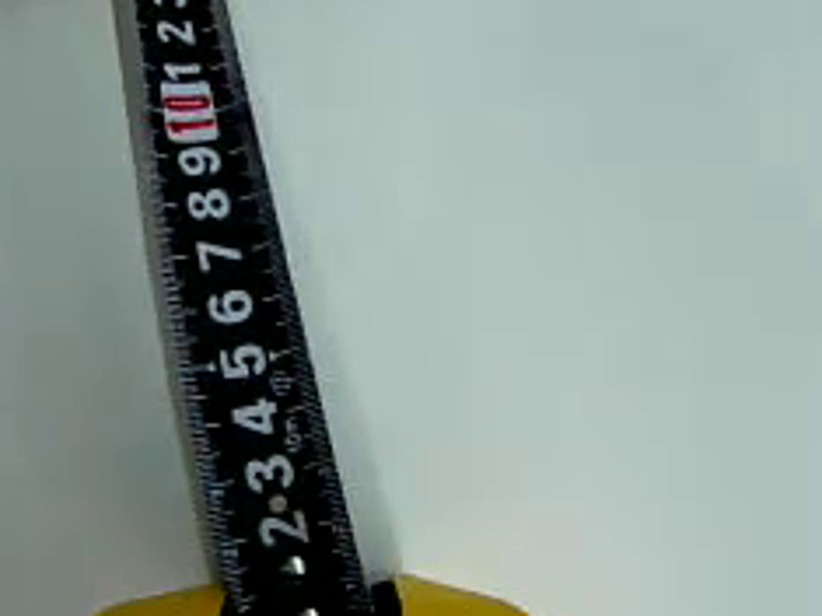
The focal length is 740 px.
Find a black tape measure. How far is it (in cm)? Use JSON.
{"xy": [271, 495], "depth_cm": 10.7}
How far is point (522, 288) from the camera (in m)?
0.142
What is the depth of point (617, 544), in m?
0.126
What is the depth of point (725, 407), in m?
0.133
